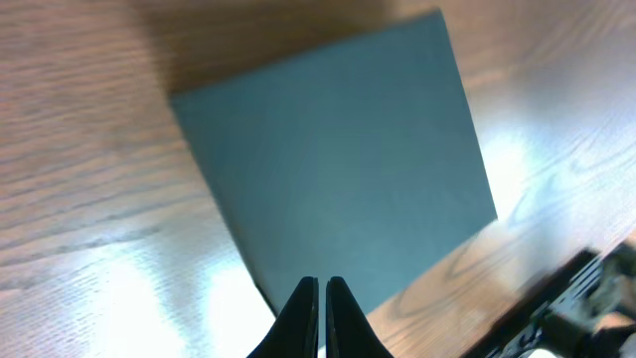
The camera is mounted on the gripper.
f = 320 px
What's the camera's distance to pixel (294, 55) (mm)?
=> 278 millimeters
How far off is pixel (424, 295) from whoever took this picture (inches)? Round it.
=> 17 inches
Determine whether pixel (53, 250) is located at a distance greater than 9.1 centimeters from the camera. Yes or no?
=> Yes
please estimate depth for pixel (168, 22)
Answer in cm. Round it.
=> 23 centimeters
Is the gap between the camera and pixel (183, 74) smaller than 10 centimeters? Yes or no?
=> No
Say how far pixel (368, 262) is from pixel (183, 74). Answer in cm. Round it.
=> 20 centimeters
